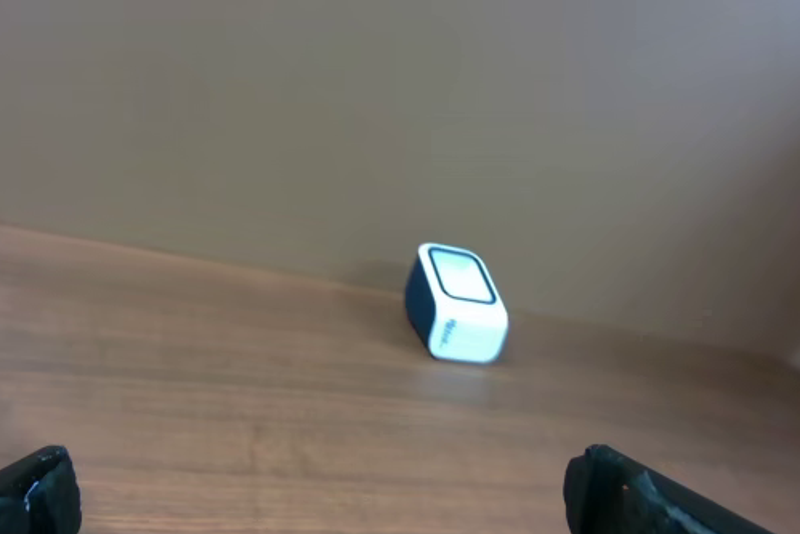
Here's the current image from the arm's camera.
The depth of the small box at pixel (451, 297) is 55.2 cm.
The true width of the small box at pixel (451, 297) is 11.1 cm.
